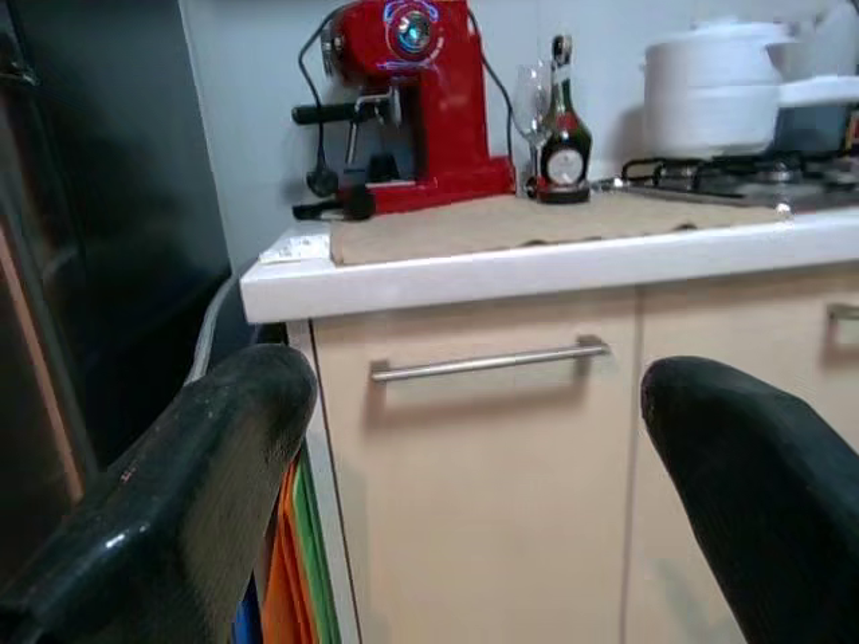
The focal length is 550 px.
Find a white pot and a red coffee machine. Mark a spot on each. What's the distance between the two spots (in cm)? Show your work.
White pot: at (690, 121), depth ≈ 78.6 cm
Red coffee machine: at (410, 52), depth ≈ 71.0 cm
Gap in the image plane ≈ 40.6 cm
Depth gap = 78.6 − 71.0 = 7.6 cm
Distance = √(gap in the image plane² + depth gap²) = √(40.6² + 7.6²) = 41.3 cm
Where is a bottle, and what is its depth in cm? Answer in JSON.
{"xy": [565, 157], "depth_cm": 86.0}
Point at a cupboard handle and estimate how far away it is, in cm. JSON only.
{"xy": [588, 348], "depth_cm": 47.5}
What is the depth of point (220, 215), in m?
0.931
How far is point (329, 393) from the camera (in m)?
0.461
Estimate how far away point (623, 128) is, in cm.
97.7
